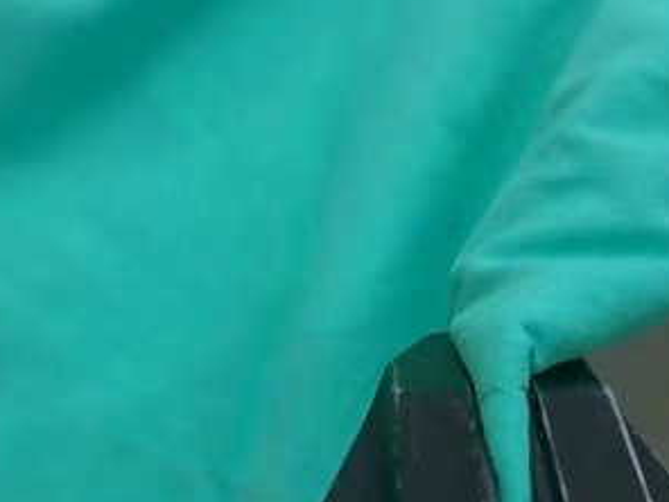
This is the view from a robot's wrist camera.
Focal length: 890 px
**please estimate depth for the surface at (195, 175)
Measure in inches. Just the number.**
6

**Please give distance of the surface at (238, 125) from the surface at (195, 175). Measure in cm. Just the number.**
1

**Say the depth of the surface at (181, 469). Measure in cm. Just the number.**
14

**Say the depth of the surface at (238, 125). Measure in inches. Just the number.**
6

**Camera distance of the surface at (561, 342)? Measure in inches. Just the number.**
3

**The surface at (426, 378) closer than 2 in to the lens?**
No.

